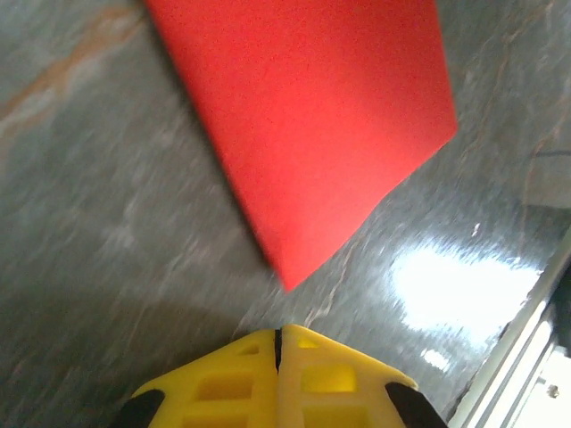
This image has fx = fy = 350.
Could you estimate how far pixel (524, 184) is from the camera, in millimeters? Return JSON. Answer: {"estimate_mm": 181}
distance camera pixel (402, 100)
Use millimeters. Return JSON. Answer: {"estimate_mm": 111}
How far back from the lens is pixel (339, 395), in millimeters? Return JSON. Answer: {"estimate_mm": 60}
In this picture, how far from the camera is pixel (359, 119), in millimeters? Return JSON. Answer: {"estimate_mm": 102}
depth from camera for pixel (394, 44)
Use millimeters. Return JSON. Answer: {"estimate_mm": 106}
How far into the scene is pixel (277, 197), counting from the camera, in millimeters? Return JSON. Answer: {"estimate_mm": 87}
